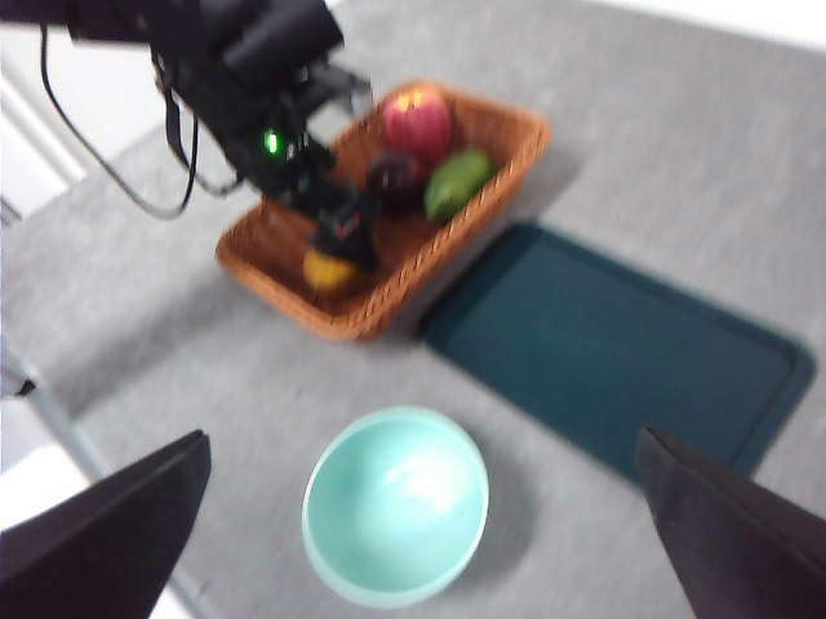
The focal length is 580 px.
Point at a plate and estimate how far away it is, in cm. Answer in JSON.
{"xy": [607, 355], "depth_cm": 45.2}
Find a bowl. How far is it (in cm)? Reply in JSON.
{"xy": [394, 506], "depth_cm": 42.2}
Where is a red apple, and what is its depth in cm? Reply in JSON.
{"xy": [417, 123], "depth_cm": 56.1}
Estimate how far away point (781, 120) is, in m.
0.561
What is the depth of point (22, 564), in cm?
7.4
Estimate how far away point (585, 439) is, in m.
0.418
